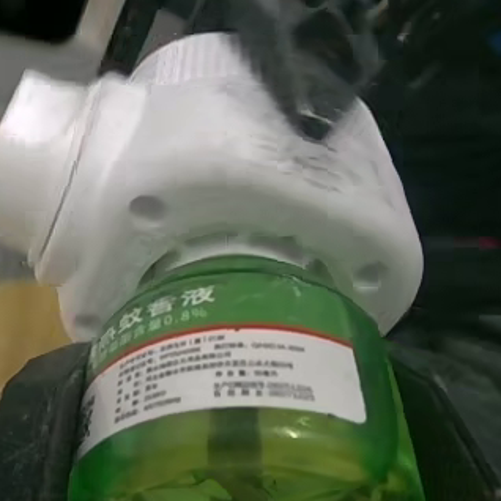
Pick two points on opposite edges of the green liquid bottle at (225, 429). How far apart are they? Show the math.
Real span ≈ 3.7 cm
Endpoints: (82, 429), (405, 429)
Span in pixels = 405 − 82 = 323 px
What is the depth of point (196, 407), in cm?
6.5
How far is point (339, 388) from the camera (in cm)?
6.7
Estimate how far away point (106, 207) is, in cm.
9.0
